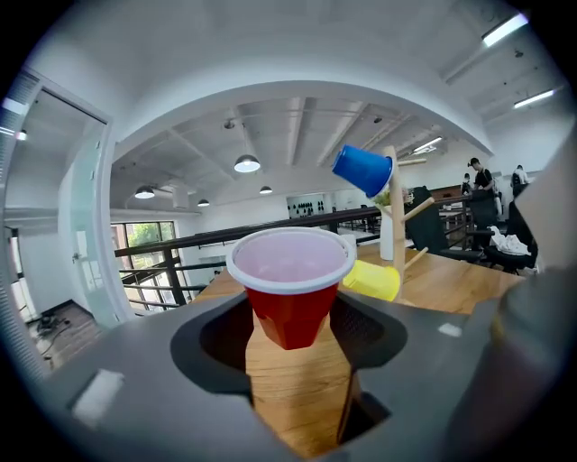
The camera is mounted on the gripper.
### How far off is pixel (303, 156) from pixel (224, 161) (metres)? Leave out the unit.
3.006

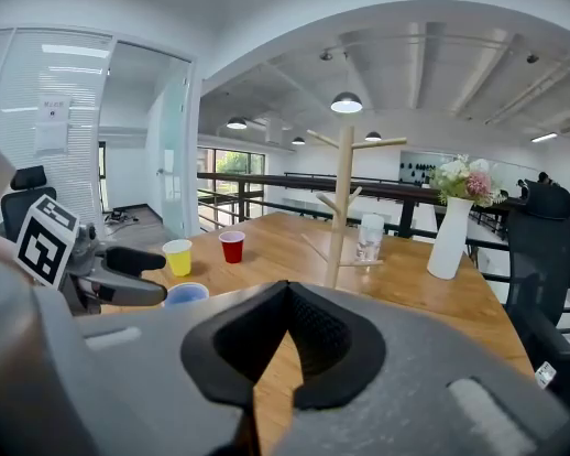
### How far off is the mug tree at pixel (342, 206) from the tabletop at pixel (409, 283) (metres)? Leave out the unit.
0.342

